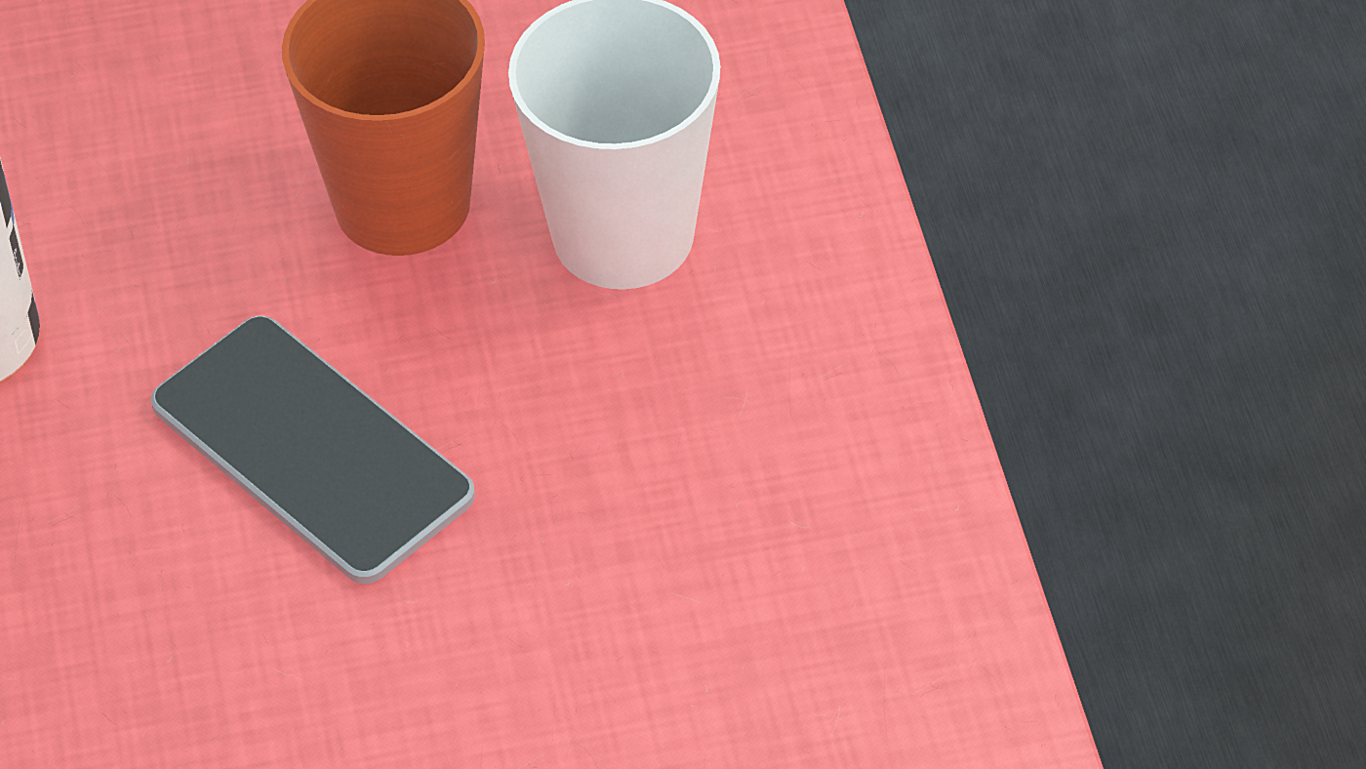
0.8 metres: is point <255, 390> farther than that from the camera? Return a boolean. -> true
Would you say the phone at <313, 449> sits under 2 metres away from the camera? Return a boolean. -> true
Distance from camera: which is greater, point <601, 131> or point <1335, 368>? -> point <1335, 368>
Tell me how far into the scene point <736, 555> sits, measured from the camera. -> roughly 1.64 metres
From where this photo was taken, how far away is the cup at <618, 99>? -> roughly 1.73 metres
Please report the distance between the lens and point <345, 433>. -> roughly 1.67 metres
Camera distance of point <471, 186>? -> roughly 1.75 metres
